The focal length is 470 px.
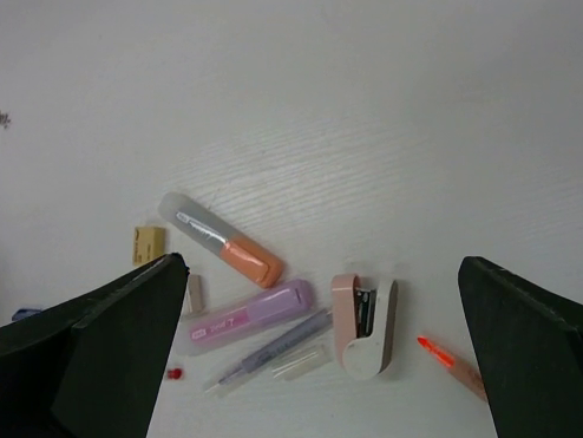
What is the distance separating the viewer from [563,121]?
0.913ft

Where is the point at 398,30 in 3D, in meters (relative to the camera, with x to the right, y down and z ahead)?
(0.077, -0.137, 0.327)

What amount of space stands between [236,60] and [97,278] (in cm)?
22.2

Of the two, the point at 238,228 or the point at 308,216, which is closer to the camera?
the point at 308,216

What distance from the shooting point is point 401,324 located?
0.307m

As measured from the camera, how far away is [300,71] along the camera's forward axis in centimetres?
35.6

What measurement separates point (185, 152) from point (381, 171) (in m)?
0.167

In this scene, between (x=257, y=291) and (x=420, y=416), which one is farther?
(x=257, y=291)

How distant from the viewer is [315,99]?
348mm

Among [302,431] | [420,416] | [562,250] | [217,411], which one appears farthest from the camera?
[217,411]

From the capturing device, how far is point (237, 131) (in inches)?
14.70

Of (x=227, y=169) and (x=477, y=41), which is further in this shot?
(x=227, y=169)

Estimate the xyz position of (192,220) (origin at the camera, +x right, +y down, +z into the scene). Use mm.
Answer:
(-79, 1, 379)

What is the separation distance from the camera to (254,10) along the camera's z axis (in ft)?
1.241

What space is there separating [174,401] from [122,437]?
0.930 feet

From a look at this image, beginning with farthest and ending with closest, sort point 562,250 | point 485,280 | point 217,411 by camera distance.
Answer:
point 217,411 > point 562,250 > point 485,280

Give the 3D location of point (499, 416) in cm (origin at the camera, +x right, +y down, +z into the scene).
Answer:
(5.2, 4.9, 11.4)

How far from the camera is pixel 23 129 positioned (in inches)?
18.64

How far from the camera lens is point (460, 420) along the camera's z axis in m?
0.288

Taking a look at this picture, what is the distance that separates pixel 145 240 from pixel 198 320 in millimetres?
79

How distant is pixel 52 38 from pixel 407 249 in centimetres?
40.9

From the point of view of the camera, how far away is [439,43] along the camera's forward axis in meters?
0.314

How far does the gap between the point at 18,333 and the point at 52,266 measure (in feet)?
1.280
